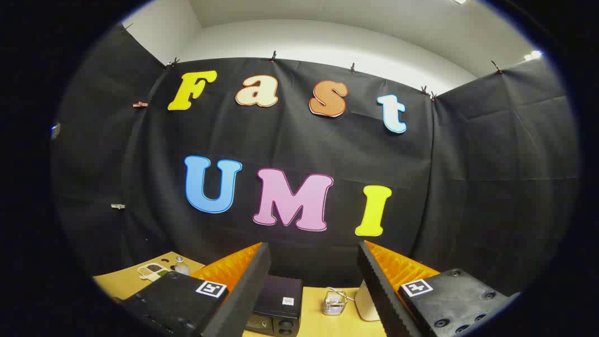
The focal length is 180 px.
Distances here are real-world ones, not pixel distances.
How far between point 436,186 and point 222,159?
1153 mm

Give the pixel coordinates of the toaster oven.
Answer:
[277, 312]

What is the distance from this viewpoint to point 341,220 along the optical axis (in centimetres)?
81.2

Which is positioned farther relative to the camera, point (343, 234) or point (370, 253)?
point (343, 234)

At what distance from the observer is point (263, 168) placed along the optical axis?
0.842 metres

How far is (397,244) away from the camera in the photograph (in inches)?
31.29

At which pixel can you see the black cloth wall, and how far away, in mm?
(453, 184), 719 mm

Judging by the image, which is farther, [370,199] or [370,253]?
[370,199]

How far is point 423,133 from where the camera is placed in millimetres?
882

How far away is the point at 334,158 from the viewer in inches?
33.50

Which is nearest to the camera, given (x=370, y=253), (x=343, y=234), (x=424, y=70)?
(x=370, y=253)

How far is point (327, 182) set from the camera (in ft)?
2.736

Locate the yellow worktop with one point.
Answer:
(336, 332)

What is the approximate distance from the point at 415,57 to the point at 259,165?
1516 millimetres

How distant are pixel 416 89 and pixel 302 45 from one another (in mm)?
845

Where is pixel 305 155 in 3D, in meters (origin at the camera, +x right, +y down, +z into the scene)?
(0.029, -0.067, 0.851)

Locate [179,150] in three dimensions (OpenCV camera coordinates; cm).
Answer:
(-66.6, -11.2, 84.7)

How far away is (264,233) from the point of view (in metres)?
0.805

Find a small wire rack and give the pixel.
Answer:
(334, 302)

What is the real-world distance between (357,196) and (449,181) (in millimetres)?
547

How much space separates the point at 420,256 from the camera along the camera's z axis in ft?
2.434
